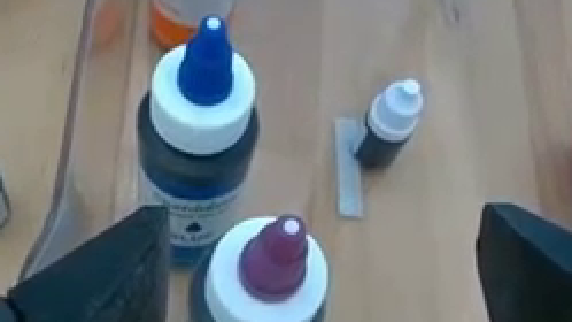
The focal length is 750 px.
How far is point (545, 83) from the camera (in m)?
0.34
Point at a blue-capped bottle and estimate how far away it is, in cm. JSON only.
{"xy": [196, 109], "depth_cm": 19.1}
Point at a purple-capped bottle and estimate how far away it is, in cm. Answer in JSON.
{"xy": [263, 281], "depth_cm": 16.2}
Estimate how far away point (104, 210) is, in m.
0.28
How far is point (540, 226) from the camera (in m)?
0.09
